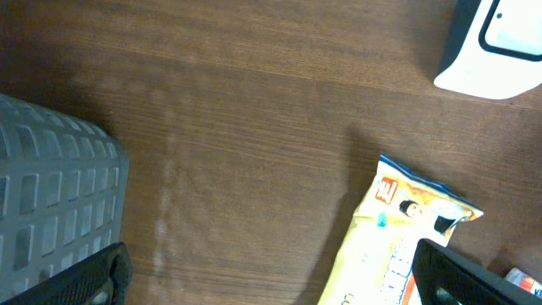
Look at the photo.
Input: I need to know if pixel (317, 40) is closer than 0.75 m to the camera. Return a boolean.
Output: true
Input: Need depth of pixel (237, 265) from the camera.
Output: 0.351 m.
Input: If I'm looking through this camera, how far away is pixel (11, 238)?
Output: About 0.173 m from the camera.
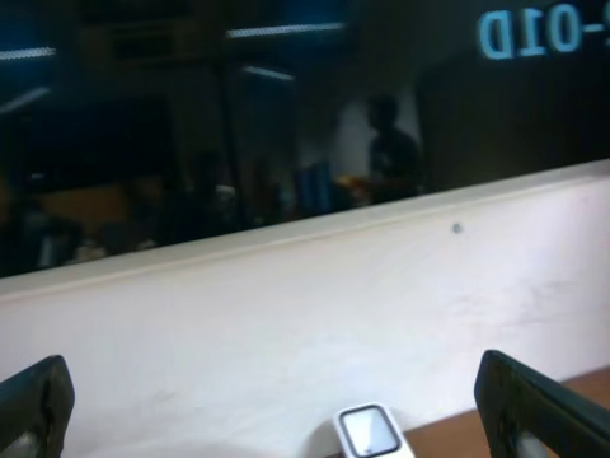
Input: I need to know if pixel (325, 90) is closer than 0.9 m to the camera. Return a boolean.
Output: true
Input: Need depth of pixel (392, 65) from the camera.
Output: 0.624 m.
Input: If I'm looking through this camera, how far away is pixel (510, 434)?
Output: About 0.084 m from the camera.
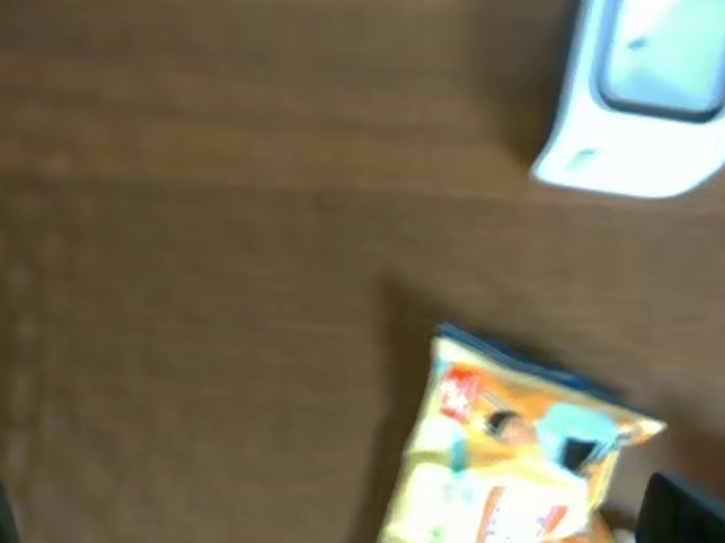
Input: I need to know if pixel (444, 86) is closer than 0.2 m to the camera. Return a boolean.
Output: false
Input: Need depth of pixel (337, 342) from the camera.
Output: 0.377 m.
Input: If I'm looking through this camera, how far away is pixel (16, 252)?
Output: About 0.376 m from the camera.
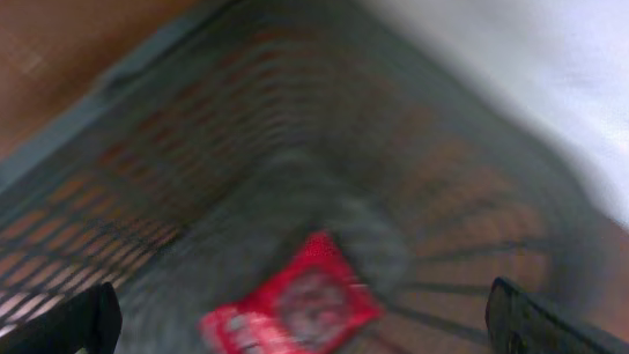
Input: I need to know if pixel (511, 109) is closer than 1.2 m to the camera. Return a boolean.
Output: true
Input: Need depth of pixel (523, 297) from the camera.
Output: 0.083 m.
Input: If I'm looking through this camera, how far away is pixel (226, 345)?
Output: About 0.394 m from the camera.
